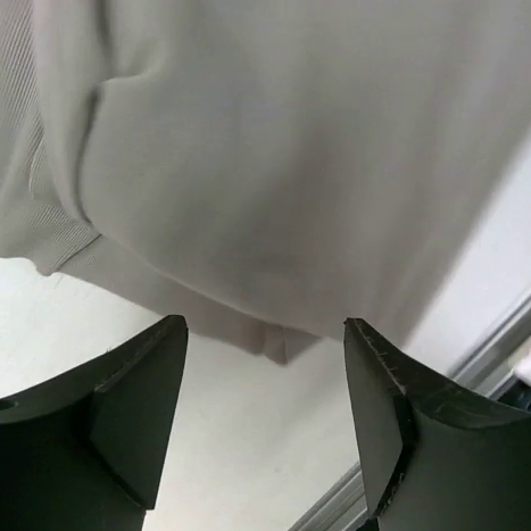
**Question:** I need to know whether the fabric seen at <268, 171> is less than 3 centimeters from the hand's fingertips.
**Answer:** No.

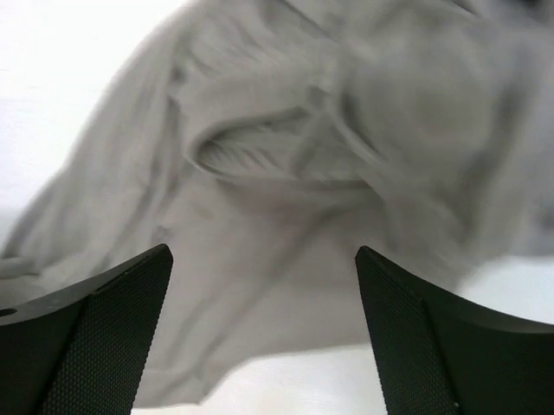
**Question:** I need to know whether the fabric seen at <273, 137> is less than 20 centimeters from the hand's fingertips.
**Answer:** Yes.

